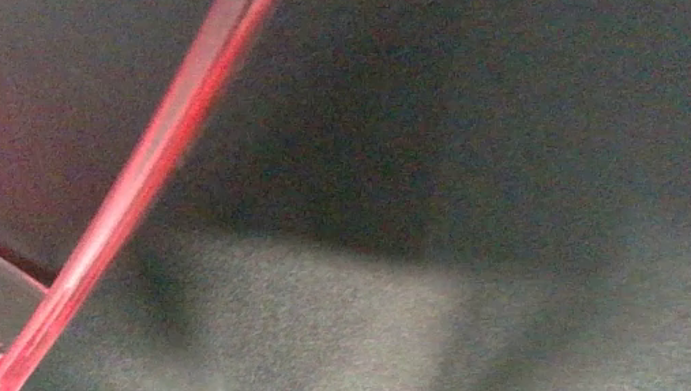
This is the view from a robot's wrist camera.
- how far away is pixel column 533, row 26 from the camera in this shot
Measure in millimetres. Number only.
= 67
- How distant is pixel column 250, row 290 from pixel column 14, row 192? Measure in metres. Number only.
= 0.041
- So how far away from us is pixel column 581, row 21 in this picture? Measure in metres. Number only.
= 0.067
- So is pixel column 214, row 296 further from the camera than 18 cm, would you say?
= No
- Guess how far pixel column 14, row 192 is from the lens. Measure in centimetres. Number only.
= 9.0
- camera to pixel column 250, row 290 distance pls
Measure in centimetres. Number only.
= 9.3
